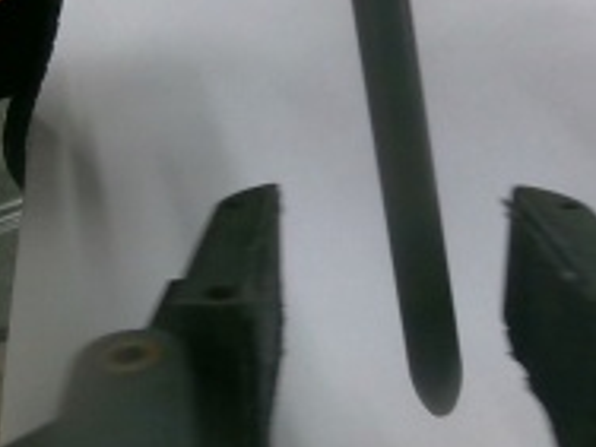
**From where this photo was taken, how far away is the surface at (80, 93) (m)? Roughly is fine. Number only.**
0.35

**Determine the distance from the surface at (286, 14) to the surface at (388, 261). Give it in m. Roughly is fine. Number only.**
0.19

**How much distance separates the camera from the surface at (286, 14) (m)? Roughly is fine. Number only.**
0.37

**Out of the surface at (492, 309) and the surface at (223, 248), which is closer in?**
surface at (223, 248)

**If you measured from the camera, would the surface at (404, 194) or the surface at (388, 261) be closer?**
surface at (404, 194)

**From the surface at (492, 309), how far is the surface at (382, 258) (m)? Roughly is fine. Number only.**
0.04

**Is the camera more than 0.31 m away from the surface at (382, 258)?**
no

